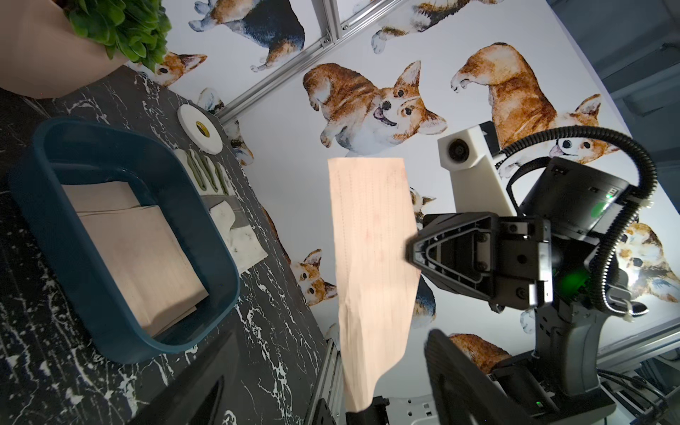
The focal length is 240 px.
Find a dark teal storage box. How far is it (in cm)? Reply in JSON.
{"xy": [79, 152], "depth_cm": 26.1}
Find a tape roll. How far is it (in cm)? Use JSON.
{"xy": [199, 129], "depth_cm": 57.1}
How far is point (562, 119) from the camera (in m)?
0.62
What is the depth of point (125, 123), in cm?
37.5
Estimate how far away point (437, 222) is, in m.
0.21
